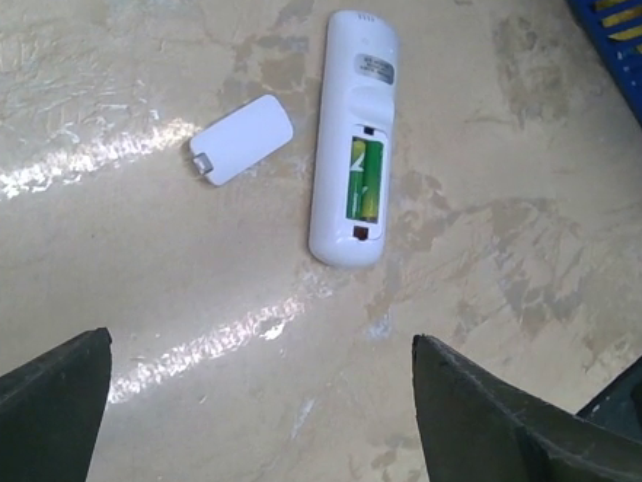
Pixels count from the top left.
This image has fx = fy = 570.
Point to the worktop, then give the depth in inches. (34,41), 9.5 inches
Find the remote. Give the pixel, then the depth in inches. (358,72), 12.3 inches
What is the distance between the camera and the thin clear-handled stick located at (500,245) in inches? I don't see the thin clear-handled stick anywhere in the frame.
Find any green batteries. Give the pixel, then the depth in inches. (364,178), 12.2 inches
Report the depth value at the small white cover. (in inches) About 11.3 inches.
